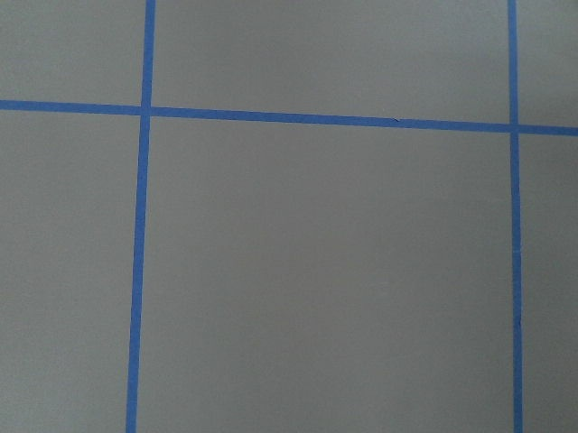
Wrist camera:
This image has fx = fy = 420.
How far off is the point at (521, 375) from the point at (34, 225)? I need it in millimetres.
539mm.
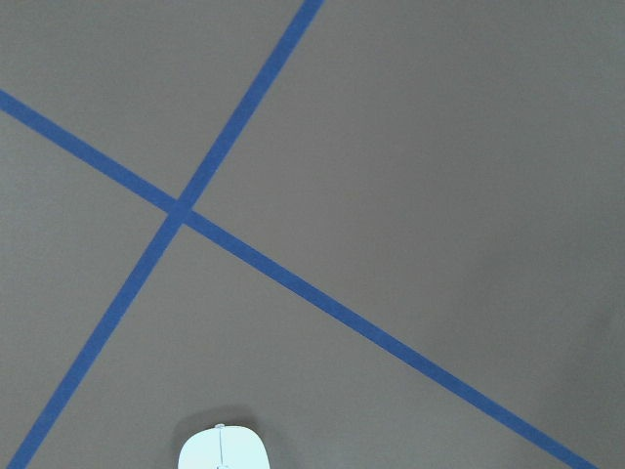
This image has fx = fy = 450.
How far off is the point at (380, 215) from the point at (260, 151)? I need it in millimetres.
87mm.
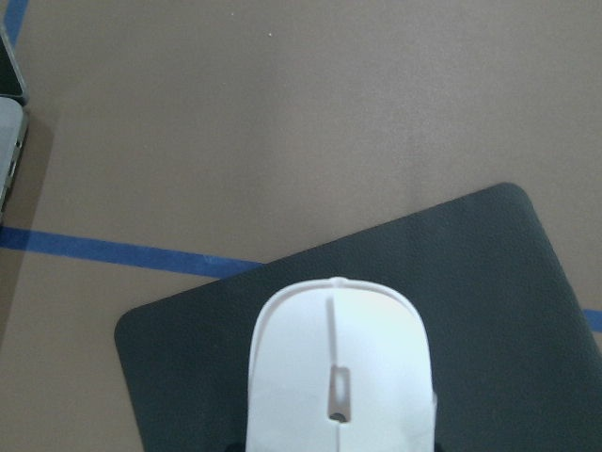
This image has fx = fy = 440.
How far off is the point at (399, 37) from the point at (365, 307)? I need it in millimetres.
155mm.
